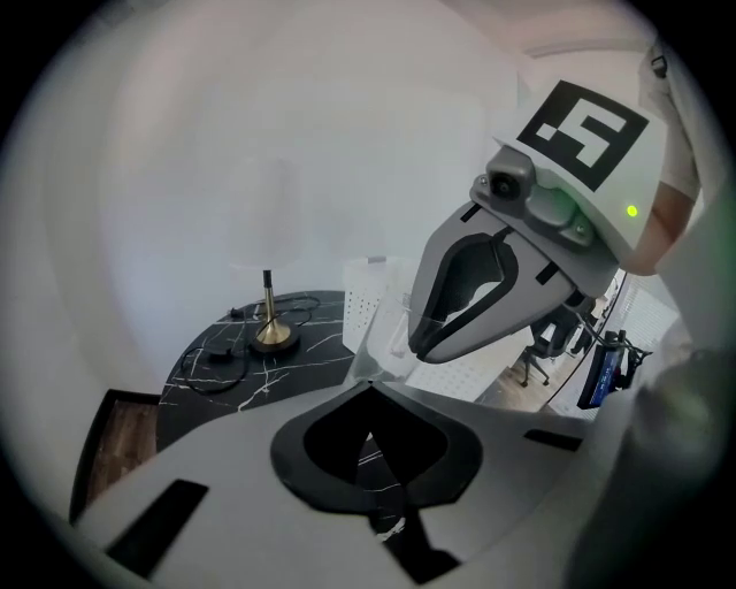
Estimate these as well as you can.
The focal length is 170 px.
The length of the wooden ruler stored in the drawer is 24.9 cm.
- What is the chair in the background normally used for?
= It is normally used for sitting.
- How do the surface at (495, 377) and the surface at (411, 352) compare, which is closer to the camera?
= surface at (411, 352)
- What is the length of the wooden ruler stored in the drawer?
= The wooden ruler stored in the drawer is 24.9 cm long.
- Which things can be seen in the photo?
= The photo shows two gripper devices, a black-and-white square marker, a dark table with white veining, a lamp with a gold-coloured base, black cables, a white perforated basket, an office chair, a screen and part of a person's arm.
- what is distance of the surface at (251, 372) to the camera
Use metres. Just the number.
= 0.302
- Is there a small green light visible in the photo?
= Yes, a small green light is visible.
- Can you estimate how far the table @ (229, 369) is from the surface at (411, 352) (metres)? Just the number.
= 0.382
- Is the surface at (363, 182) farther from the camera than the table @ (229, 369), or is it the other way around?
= surface at (363, 182)
